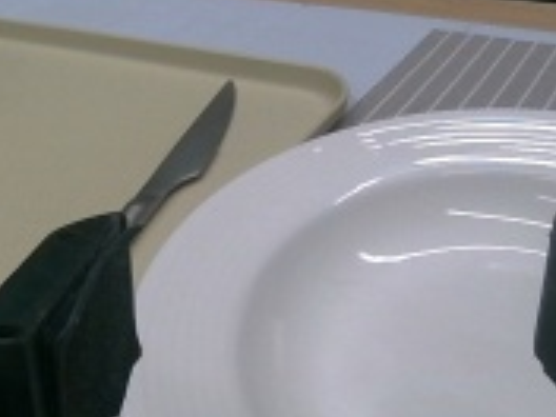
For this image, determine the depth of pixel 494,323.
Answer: It's 21.6 cm away.
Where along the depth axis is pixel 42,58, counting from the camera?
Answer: 44.4 cm from the camera.
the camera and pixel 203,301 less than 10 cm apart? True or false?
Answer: False
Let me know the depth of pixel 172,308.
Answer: Its depth is about 19.6 cm.
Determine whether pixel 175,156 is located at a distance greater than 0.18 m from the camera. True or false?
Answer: True
